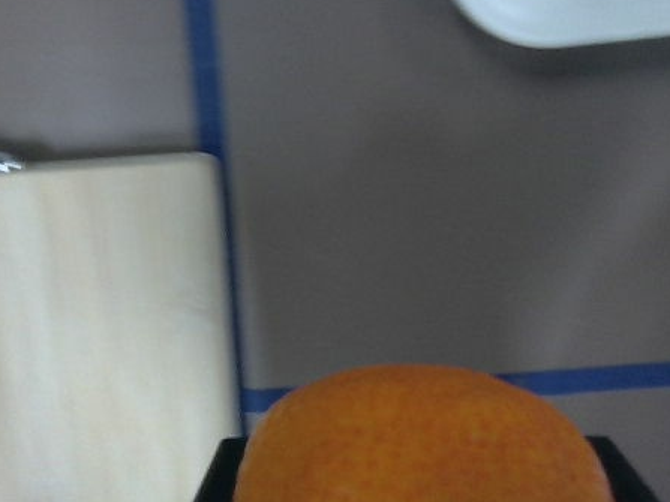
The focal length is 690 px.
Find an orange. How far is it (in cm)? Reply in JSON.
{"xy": [397, 471], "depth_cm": 12.1}
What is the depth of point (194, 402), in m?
0.25
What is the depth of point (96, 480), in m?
0.25
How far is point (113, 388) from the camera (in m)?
0.24
